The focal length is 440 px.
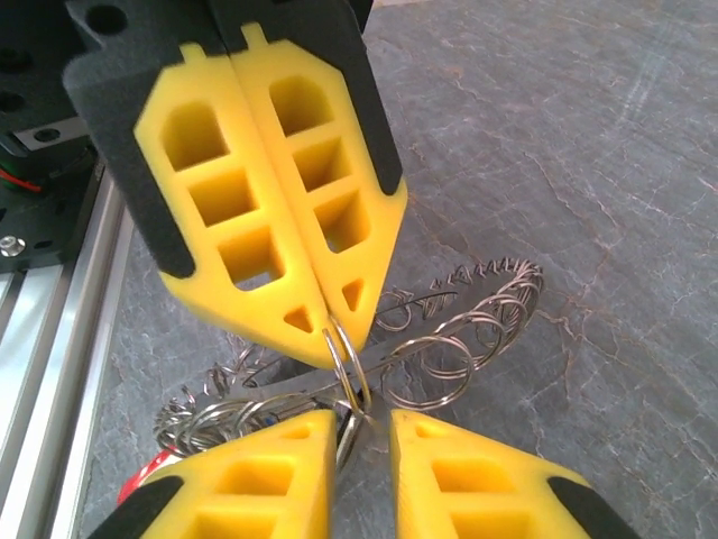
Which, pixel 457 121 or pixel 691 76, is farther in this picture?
pixel 691 76

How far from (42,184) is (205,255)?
306mm

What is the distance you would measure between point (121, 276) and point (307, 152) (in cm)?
23.0

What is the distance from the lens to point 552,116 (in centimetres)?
35.6

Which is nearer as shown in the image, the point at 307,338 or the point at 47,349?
the point at 307,338

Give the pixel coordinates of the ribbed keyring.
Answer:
[494, 301]

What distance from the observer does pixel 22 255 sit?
0.271 m

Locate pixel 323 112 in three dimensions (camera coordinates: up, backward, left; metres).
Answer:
(0.031, -0.087, 0.008)

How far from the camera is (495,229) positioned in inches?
10.99

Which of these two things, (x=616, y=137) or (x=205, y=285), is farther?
(x=616, y=137)

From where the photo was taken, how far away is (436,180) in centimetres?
31.2

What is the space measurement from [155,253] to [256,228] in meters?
0.018

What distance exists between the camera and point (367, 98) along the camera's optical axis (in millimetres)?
87

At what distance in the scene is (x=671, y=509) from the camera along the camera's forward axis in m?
0.177

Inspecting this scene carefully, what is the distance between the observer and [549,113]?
0.358m

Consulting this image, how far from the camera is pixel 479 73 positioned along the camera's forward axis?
15.92 inches

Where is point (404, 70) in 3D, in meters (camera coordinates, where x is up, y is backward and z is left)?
(0.185, -0.413, -0.039)

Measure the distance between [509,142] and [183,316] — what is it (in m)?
0.263
